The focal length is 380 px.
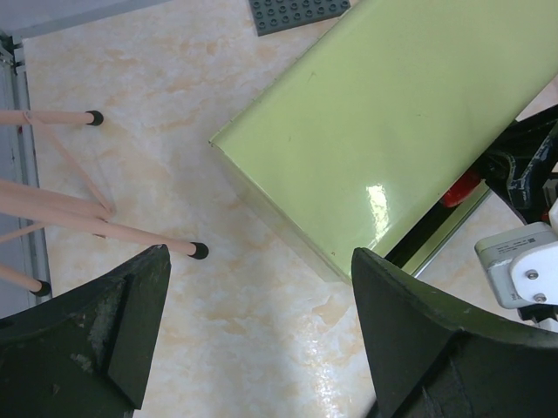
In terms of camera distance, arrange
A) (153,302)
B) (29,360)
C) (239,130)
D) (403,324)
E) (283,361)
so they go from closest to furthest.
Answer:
(29,360), (403,324), (153,302), (239,130), (283,361)

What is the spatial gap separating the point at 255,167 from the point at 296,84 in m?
0.069

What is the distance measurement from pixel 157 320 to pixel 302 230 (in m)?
0.149

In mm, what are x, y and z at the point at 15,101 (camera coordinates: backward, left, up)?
(-515, 379, 155)

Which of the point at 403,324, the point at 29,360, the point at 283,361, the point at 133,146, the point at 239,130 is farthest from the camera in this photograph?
the point at 133,146

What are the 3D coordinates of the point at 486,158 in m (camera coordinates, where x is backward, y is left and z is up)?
(-0.330, -0.176, 0.043)

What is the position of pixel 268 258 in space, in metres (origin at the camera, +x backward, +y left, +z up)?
(-0.450, 0.013, -0.059)

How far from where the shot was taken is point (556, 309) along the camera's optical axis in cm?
22.8

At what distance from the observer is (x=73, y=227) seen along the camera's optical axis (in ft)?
0.955

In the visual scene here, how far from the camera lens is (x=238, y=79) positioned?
494 mm

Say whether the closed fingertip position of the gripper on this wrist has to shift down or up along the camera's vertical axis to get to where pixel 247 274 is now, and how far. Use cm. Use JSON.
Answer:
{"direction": "down", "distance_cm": 5.9}

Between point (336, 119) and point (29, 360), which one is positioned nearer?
point (29, 360)

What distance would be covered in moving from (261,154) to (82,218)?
0.516 ft

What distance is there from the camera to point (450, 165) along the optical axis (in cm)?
28.4

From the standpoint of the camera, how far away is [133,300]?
0.107m

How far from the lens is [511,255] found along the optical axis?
0.224 metres

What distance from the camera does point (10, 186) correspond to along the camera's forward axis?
281 millimetres

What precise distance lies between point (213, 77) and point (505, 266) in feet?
1.332

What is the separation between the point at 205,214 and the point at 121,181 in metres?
0.119

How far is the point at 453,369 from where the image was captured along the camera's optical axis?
72 mm

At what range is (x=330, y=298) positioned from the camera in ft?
1.446

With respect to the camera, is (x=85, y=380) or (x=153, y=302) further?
(x=153, y=302)

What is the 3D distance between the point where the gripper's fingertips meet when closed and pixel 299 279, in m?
0.304

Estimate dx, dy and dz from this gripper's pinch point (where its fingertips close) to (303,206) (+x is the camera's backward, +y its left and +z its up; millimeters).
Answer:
(-119, -26, 21)

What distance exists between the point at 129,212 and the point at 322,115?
298 mm

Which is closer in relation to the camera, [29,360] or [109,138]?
[29,360]

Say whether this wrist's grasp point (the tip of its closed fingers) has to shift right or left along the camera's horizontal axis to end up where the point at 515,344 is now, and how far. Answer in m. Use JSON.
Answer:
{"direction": "right", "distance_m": 0.044}
